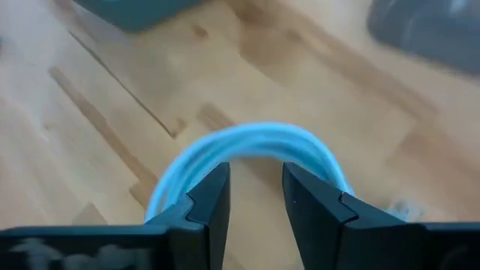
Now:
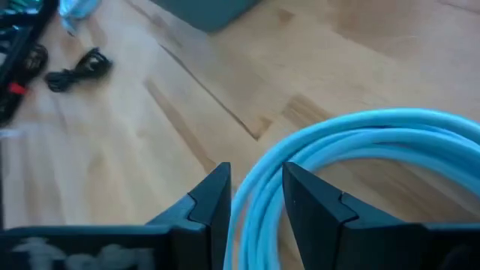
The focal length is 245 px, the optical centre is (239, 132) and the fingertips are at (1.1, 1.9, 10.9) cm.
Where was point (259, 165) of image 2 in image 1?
[177, 161]
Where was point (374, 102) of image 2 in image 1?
[268, 117]
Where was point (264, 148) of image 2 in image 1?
[180, 147]
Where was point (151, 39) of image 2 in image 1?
[55, 22]
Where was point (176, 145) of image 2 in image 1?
[93, 141]
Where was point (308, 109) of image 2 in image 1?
[218, 115]
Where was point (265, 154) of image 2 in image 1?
[182, 152]
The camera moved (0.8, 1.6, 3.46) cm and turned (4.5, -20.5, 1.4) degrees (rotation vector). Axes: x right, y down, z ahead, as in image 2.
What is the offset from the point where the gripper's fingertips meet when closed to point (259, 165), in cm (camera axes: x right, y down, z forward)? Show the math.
In image 1: (177, 161)
Lens distortion: small
Without the rotation = (177, 161) rotated by (-4.5, 20.5, -1.4) degrees = (267, 180)
Disparity in y = 180 − 165 = 15 px
Pixels from centre = 180 − 132 = 48 px
Depth = (focal length × move down − pixels from centre × move ahead) ÷ disparity = (245 × 1.6 − 48 × 3.46) ÷ 15 = (392 − 166.08) ÷ 15 = 225.92 ÷ 15 = 15.1 cm
Right of the camera = (x − centre x) × depth ÷ focal length = (259 − 239) × 15.1 ÷ 245 = 1.2 cm
Down from the camera = (y − centre y) × depth ÷ focal length = (165 − 132) × 15.1 ÷ 245 = 2.0 cm
From the fingertips = (right, down, depth) − fingertips = (1.2, 2.0, 15.1) − (1.1, 1.9, 10.9) = (0.1, 0.1, 4.2) cm
Between the fingers? no
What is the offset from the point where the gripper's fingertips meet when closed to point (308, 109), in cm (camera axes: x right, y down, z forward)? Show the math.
In image 1: (218, 115)
Lens distortion: small
Without the rotation = (218, 115) rotated by (-4.5, 20.5, -1.4) degrees = (307, 134)
Disparity in y = 134 − 109 = 25 px
Pixels from centre = 134 − 132 = 2 px
Depth = (focal length × move down − pixels from centre × move ahead) ÷ disparity = (245 × 1.6 − 2 × 3.46) ÷ 25 = (392 − 6.92) ÷ 25 = 385.08 ÷ 25 = 15.4 cm
Right of the camera = (x − centre x) × depth ÷ focal length = (308 − 239) × 15.4 ÷ 245 = 4.3 cm
Down from the camera = (y − centre y) × depth ÷ focal length = (109 − 132) × 15.4 ÷ 245 = -1.4 cm
From the fingertips = (right, down, depth) − fingertips = (4.3, -1.4, 15.4) − (1.1, 1.9, 10.9) = (3.2, -3.3, 4.5) cm
Between the fingers? no
